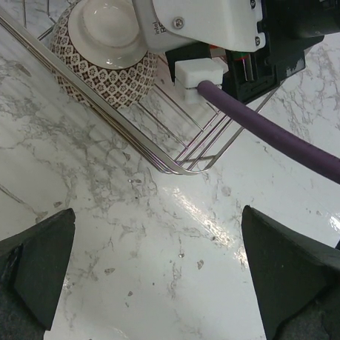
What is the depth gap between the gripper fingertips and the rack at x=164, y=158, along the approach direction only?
I'd say 0.079 m.
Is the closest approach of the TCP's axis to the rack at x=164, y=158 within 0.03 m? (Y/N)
N
